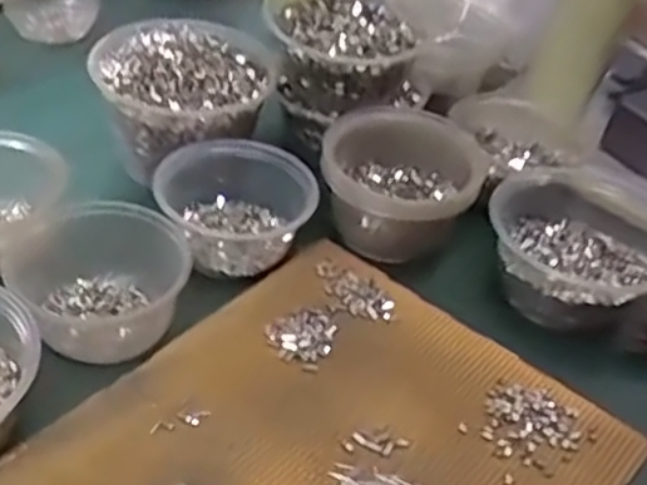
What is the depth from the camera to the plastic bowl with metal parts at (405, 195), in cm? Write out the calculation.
Edge pixels: (319, 169), (489, 169)
Actual span parallel to the image plane ≈ 12.7 cm
Apparent span = 489 - 319 = 170 px
Focal length ≈ 790 px
Depth = focal length * actual span / apparent span = 790 * 12.7 / 170 = 59.0 cm
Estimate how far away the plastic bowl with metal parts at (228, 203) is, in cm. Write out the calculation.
Edge pixels: (153, 197), (319, 197)
Actual span parallel to the image plane ≈ 12.1 cm
Apparent span = 319 - 153 = 166 px
Depth = focal length * actual span / apparent span = 790 * 12.1 / 166 = 57.6 cm
